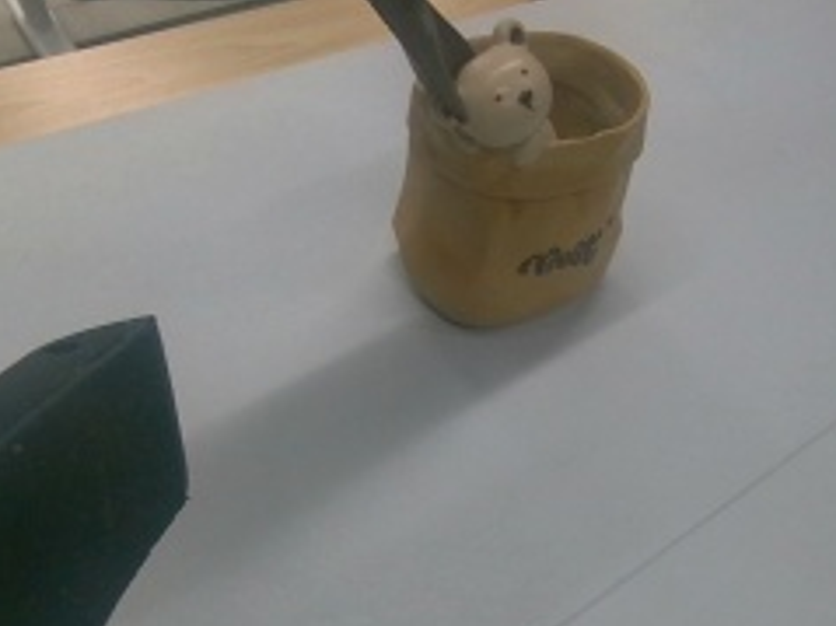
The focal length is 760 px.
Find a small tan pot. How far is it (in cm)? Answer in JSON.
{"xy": [505, 225], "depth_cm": 24.3}
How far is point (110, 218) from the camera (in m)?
0.299
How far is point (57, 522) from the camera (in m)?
0.066
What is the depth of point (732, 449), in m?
0.263
